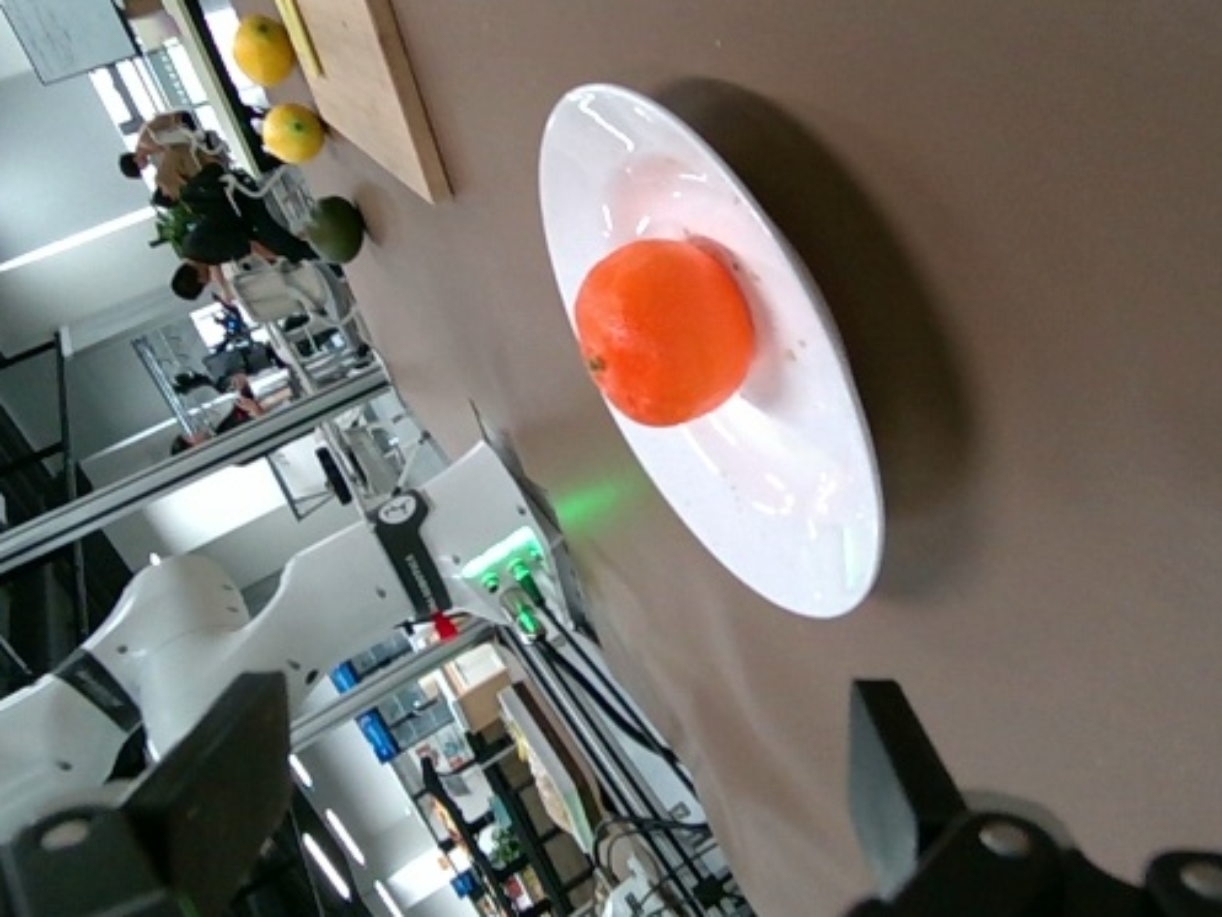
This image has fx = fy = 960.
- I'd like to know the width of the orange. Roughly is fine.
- roughly 7 centimeters
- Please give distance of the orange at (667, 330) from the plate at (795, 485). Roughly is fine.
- roughly 9 centimeters
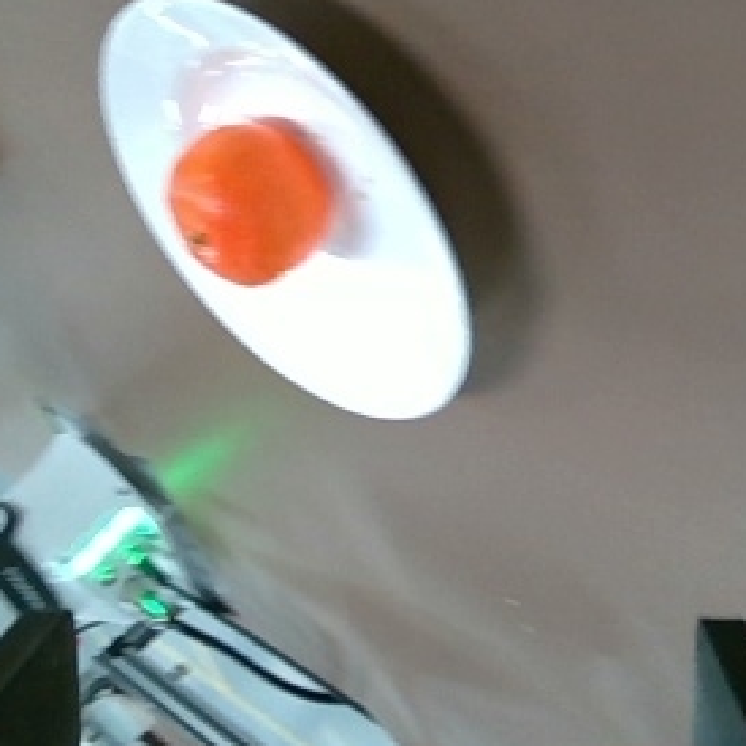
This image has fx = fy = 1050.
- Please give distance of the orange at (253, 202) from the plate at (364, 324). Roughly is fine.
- roughly 9 centimeters
